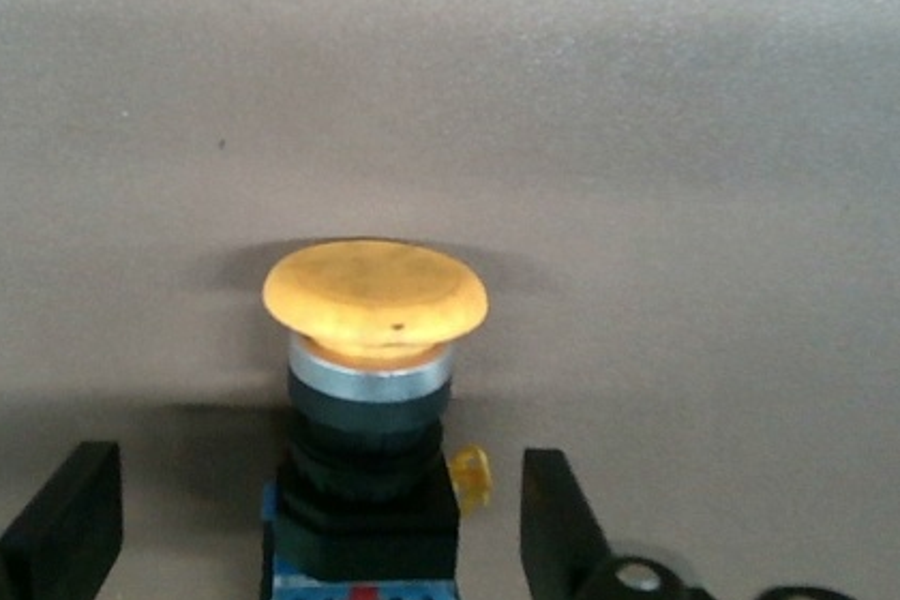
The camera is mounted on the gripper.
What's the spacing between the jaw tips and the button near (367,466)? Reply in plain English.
The button near (367,466) lies roughly 29 mm from the fingertips.
